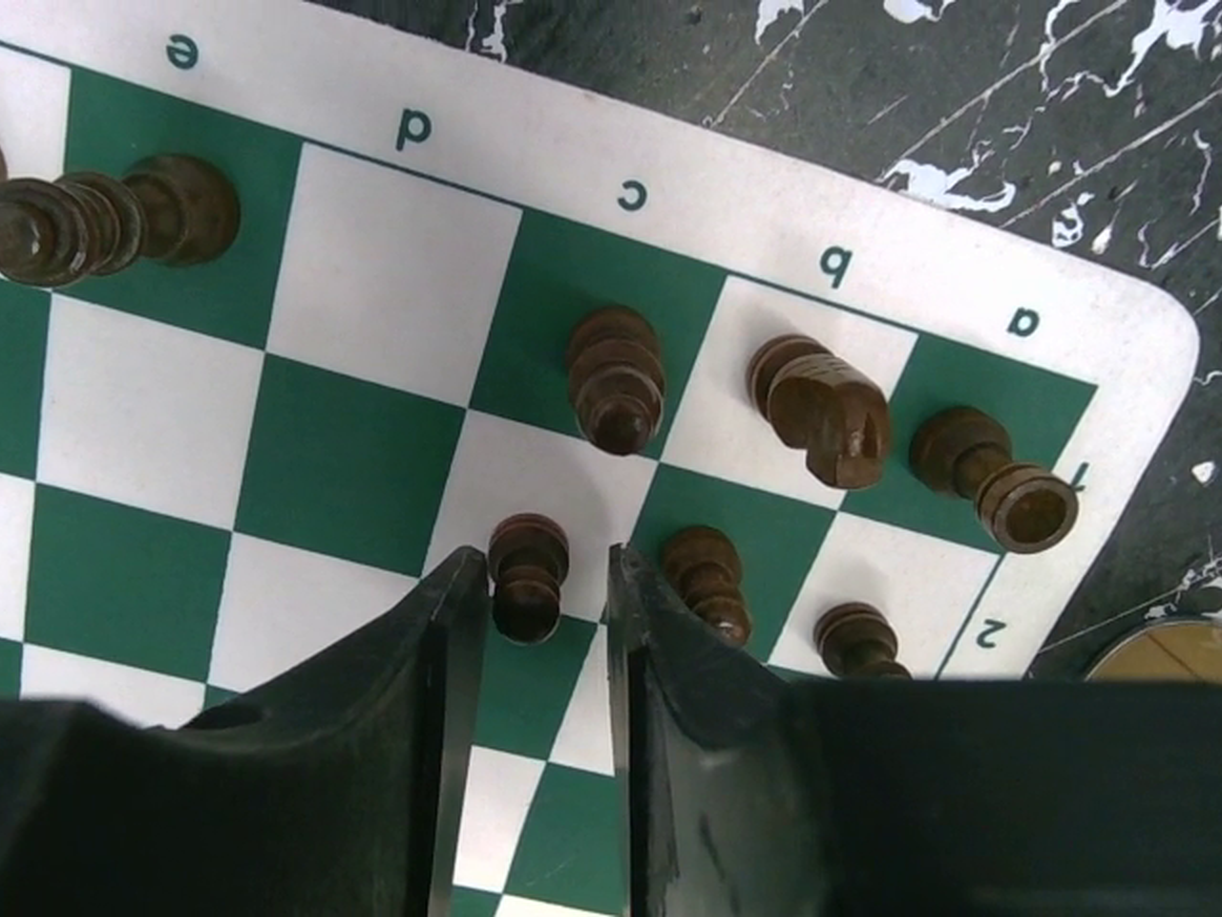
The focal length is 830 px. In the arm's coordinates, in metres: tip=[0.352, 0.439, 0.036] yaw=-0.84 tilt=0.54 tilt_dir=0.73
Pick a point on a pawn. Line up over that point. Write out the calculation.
Pawn: pixel (527, 564)
Going straight down, the gripper lands at: (542, 564)
Gap right in the picture: about -0.003 m
Gap up in the picture: about 0.000 m
Picture right, in the arm's axes = (cos(yaw), sin(yaw)) = (cos(-0.84), sin(-0.84)) = (0.667, -0.745)
Picture up, in the arm's axes = (-sin(yaw), cos(yaw)) = (0.745, 0.667)
Move = gap right * picture right + gap up * picture up = -0.003 * (0.667, -0.745) + 0.000 * (0.745, 0.667) = (-0.002, 0.002) m
New position = tip + move = (0.352, 0.439) + (-0.002, 0.002) = (0.350, 0.441) m
Length of the move = sqrt((-0.002)^2 + 0.002^2) = 0.003 m
Already lined up (within 0.02 m)? 0.003 < 0.02, so yes
